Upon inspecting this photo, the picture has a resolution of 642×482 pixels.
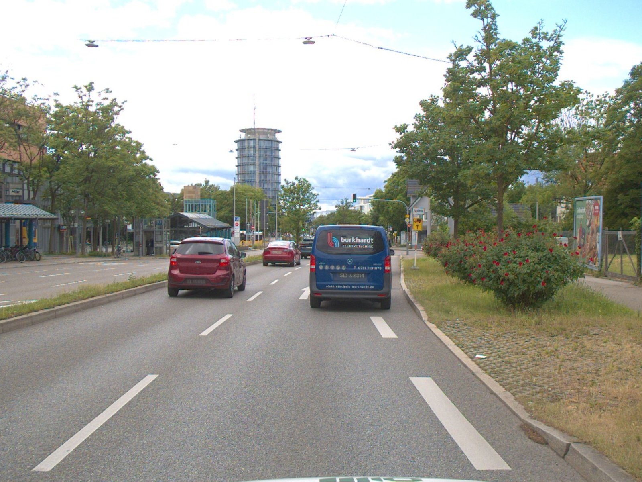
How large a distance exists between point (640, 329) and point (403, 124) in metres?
20.8

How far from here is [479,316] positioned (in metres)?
12.5

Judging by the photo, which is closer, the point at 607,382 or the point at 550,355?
the point at 607,382

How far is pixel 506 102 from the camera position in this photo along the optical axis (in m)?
14.0

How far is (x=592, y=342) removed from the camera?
939 cm

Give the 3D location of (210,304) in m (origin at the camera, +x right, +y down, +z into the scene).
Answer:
(-2.65, 1.44, 15.60)

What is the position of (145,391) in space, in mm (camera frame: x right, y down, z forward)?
(-1782, 1455, 6653)

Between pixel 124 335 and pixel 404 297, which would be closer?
pixel 124 335

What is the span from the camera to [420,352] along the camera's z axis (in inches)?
359

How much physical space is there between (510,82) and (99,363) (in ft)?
33.5

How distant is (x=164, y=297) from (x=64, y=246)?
206 ft

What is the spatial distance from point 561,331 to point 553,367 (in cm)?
303

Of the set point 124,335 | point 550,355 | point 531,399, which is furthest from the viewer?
point 124,335

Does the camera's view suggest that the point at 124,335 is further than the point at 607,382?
Yes

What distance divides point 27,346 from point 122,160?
157ft

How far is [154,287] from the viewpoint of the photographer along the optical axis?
61.2 ft

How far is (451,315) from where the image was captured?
517 inches

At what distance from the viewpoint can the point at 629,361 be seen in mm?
8009

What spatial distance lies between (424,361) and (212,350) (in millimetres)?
2954

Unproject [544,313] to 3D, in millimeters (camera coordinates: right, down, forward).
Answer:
(4318, 1343, 12436)

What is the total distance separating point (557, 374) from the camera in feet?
23.9

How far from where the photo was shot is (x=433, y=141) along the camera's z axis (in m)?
30.4

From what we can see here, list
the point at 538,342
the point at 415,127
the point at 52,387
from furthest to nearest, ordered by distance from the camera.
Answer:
the point at 415,127 → the point at 538,342 → the point at 52,387
